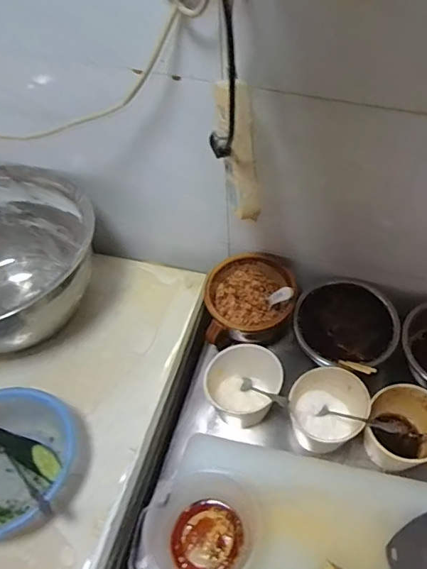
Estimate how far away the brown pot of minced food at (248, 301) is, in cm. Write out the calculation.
Opposite edges: (251, 252), (251, 343)
Actual span ≈ 15.7 cm
Span in the image = 343 - 252 = 91 px
Focal length ≈ 470 px
Distance from the camera = focal length × actual span / span in the image = 470 × 15.7 / 91 = 81.1 cm
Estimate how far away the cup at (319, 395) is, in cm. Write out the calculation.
Opposite edges: (325, 366), (325, 454)
Actual span ≈ 13.7 cm
Span in the image = 454 - 366 = 88 px
Distance from the camera = focal length × actual span / span in the image = 470 × 13.7 / 88 = 73.2 cm
